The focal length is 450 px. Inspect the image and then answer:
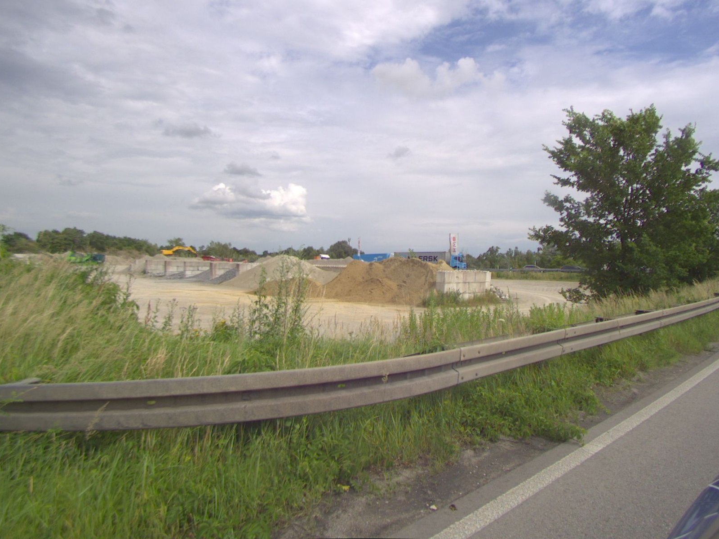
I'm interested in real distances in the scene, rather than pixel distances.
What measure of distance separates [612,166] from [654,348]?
1229cm

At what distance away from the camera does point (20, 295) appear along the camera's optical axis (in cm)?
523

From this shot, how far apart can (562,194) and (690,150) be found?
465 cm

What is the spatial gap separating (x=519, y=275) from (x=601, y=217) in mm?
63827

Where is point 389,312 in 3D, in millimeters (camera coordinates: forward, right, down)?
(27508, 1840, 2562)

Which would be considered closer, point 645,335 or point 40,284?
point 40,284

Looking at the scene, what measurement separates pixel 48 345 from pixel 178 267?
71.1 meters

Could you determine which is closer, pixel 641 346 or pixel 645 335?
pixel 641 346

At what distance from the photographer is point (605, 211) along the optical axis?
17549mm

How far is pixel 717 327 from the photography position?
10.3m

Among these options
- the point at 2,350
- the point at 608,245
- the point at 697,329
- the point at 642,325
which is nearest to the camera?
the point at 2,350

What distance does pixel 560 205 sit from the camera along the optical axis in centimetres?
1836

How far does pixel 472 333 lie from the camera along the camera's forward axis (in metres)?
8.01

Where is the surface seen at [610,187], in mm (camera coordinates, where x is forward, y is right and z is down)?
(16764, 9502, -2995)

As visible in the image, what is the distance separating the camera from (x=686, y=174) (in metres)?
15.0

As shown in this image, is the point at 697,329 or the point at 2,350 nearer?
the point at 2,350

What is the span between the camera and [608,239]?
17767 mm

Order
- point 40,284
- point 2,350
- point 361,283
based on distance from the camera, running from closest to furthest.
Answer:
1. point 2,350
2. point 40,284
3. point 361,283

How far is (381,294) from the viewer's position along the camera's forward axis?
115 feet

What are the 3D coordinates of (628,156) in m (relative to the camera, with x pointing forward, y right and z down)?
(15.69, 9.57, -3.85)

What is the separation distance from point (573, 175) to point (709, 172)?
4.35 meters

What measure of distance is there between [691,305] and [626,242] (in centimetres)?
898

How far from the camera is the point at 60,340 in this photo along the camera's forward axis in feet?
15.1
